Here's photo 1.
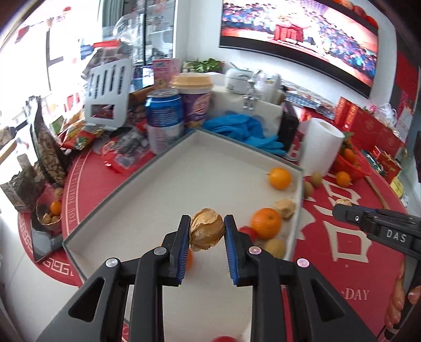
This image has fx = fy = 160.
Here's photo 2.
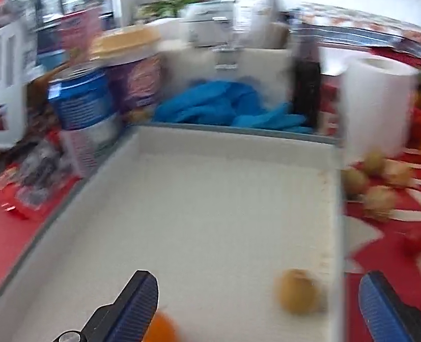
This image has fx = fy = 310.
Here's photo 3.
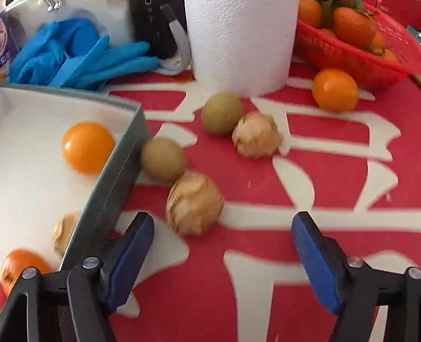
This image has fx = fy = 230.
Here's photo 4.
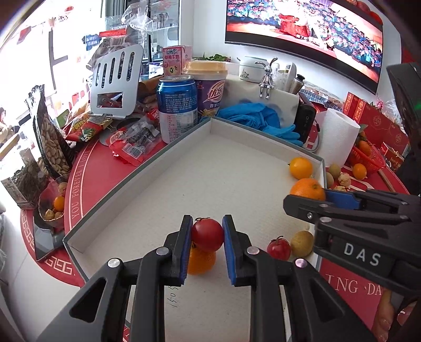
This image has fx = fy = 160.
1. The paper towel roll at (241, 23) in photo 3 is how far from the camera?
116 millimeters
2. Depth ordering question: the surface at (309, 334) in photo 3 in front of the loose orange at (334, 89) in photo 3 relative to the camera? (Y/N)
Y
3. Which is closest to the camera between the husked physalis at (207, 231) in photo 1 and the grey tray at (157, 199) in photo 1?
The husked physalis
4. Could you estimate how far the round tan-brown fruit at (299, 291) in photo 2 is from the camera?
166 millimeters
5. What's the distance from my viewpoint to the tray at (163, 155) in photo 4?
202 millimeters
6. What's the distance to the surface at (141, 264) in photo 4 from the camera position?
63 millimeters
